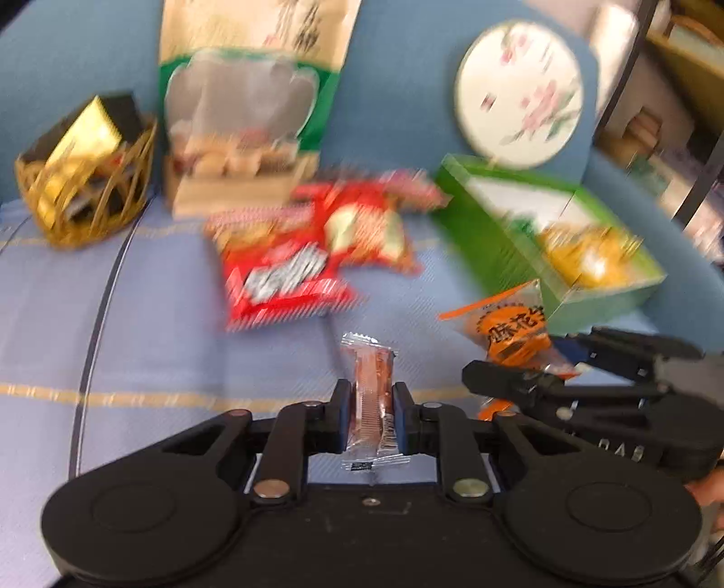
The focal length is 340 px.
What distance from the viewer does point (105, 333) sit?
0.535 feet

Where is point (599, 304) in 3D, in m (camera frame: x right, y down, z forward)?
(0.217, -0.006, 0.268)

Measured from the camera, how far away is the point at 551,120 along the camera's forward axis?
35.3 centimetres

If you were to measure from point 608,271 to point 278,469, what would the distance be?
0.35 metres

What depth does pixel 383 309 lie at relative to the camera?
254 mm

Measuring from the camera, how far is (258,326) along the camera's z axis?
0.682ft

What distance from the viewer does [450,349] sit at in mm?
244

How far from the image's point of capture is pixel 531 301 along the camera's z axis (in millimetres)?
177

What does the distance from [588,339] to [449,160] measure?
0.791 feet

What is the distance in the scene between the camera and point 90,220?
19.4 centimetres

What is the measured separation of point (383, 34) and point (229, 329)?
333mm

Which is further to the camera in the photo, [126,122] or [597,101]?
[597,101]

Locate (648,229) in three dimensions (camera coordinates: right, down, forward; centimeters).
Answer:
(41.1, -12.0, 36.2)

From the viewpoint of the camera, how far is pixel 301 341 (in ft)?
0.69

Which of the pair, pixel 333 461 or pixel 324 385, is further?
pixel 324 385

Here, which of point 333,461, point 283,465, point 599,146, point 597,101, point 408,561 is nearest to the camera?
point 408,561

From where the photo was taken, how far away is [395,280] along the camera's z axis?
0.917 ft

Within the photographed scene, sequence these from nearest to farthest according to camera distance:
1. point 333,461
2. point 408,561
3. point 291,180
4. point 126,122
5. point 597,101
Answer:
1. point 408,561
2. point 333,461
3. point 126,122
4. point 291,180
5. point 597,101

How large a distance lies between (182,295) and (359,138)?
0.823 ft

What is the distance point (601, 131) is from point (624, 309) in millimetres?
442

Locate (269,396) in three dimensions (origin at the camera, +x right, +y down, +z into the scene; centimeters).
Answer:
(-5.7, 4.8, 17.7)

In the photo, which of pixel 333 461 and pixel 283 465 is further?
pixel 333 461

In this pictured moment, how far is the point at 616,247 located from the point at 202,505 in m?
0.46
